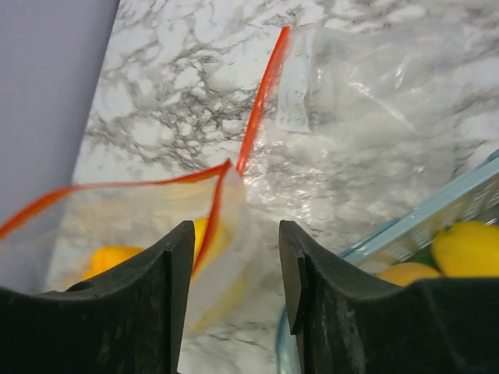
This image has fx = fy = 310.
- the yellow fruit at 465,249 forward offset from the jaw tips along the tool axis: 3.1 cm
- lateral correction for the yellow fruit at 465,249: right: 17.6 cm
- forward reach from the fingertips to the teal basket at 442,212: 2.3 cm
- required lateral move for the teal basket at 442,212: right
